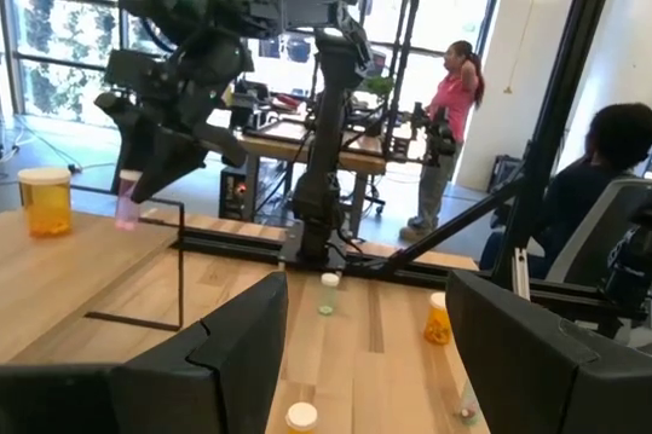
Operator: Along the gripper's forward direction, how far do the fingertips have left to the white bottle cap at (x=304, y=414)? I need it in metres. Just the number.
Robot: 0.173
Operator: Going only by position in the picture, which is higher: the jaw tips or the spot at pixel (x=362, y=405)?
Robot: the jaw tips
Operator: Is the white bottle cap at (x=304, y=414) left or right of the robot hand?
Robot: left
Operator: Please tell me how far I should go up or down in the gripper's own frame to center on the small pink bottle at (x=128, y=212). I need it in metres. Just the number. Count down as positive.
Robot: 0.080
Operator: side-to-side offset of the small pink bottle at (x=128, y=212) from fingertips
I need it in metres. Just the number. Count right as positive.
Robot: -0.228
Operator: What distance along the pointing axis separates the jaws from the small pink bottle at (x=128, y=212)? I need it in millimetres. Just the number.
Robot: 301
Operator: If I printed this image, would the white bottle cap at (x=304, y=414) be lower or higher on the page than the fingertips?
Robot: lower
